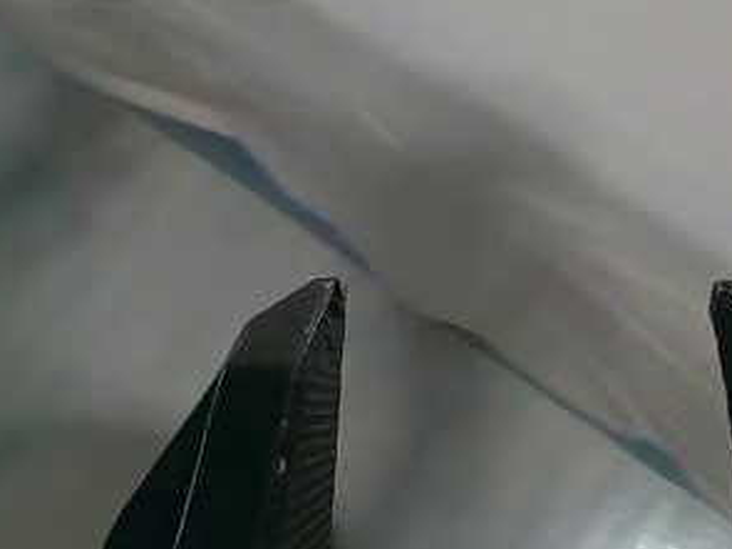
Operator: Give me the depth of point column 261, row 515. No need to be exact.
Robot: 3 inches
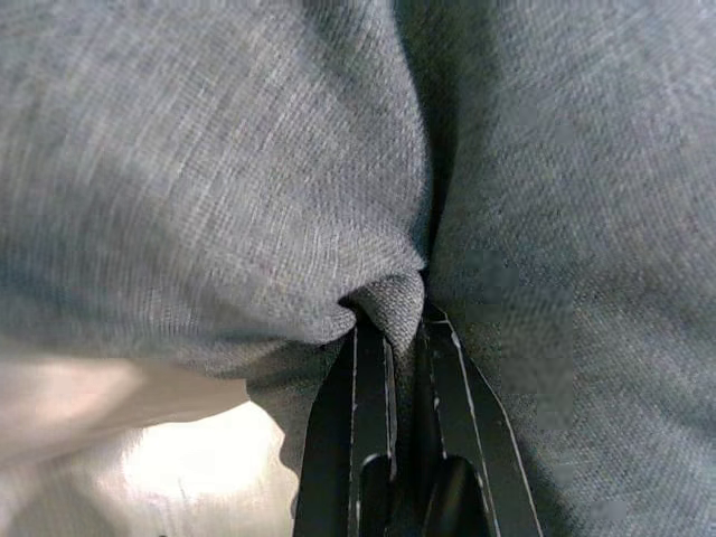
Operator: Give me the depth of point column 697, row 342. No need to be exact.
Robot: 3 inches
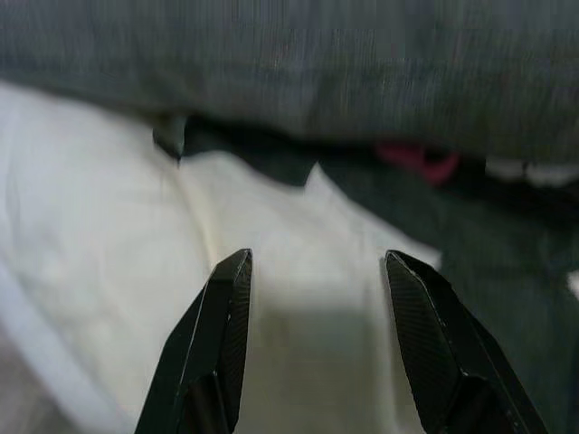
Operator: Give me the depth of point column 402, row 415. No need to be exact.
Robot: 4 inches
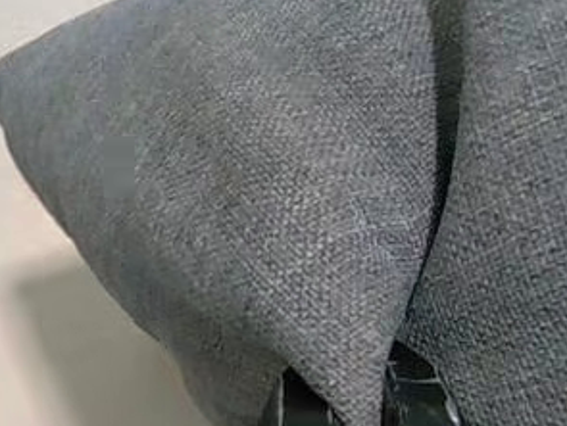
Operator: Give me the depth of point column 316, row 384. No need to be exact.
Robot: 3 inches
